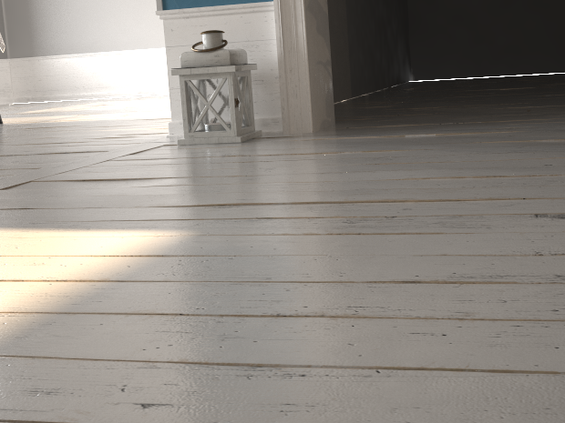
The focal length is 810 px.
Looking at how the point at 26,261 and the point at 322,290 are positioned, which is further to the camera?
the point at 26,261

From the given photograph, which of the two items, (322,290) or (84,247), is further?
(84,247)

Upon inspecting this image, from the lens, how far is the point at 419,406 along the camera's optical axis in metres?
0.76

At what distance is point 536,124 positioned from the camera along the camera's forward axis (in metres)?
3.26

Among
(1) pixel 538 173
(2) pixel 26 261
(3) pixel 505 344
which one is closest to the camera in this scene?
(3) pixel 505 344

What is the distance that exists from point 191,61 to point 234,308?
243 cm

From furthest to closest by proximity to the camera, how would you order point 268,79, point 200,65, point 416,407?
point 268,79, point 200,65, point 416,407

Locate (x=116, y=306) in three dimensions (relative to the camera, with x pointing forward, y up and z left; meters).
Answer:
(1.16, -0.13, 0.23)

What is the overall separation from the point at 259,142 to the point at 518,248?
6.98 feet

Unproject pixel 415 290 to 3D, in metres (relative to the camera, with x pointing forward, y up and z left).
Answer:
(1.12, -0.11, -0.18)

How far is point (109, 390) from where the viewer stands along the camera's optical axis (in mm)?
863

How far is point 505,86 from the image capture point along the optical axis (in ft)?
21.5

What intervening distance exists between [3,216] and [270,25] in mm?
1895

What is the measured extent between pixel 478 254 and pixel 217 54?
7.44 ft

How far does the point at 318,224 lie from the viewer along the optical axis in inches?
63.4

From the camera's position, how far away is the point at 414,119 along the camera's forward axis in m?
3.93

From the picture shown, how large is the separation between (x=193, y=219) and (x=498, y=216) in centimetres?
65

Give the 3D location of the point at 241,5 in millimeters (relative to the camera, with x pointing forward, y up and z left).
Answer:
(3572, 927, 183)

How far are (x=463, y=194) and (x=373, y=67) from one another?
5.52 m

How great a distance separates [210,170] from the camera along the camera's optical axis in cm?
256

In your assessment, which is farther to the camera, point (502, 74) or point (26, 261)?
point (502, 74)

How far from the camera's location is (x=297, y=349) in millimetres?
930

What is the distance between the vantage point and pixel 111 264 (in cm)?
142
